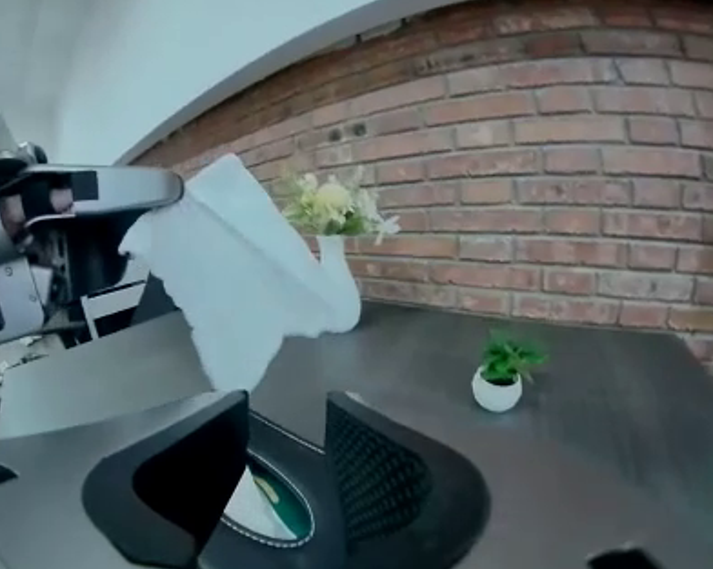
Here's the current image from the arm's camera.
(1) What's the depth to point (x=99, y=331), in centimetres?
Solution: Its depth is about 98.1cm.
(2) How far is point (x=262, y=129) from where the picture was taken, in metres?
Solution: That's 0.765m.
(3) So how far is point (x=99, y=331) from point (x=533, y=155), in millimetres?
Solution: approx 1764mm
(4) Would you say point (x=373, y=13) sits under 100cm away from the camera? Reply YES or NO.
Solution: YES
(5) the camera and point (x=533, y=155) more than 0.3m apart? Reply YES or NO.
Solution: YES
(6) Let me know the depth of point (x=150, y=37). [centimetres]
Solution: Close to 70.0cm.
